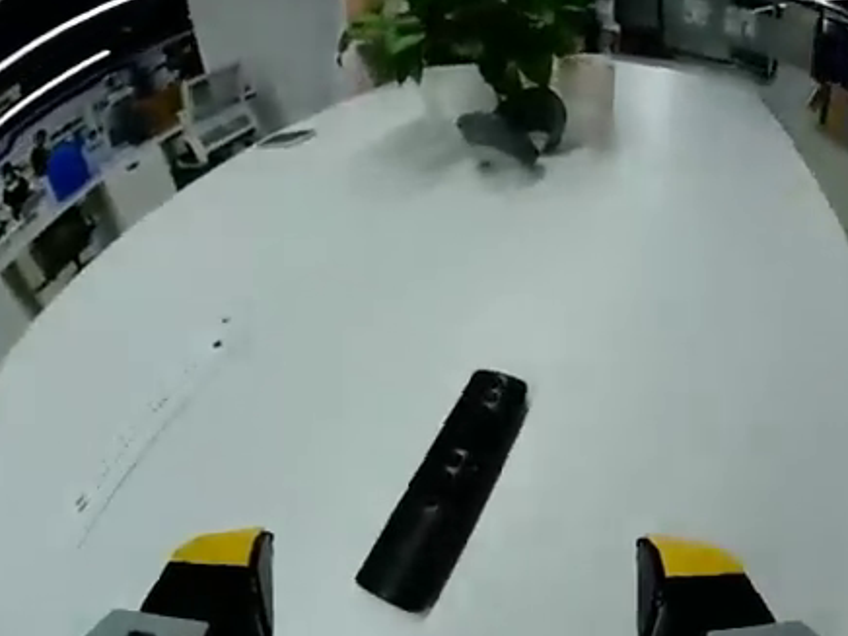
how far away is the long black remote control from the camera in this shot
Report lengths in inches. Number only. 7.2
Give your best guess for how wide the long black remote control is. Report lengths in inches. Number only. 1.6
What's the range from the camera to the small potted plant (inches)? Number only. 16.4
